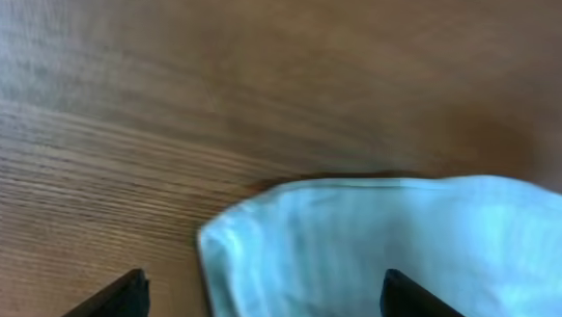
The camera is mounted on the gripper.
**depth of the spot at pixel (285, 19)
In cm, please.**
14 cm

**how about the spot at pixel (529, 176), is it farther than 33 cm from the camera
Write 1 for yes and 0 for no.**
0

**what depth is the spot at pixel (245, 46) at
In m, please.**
0.14 m

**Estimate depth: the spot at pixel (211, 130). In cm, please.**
14 cm

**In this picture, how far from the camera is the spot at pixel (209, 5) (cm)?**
13 cm

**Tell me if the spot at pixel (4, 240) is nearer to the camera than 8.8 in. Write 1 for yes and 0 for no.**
1

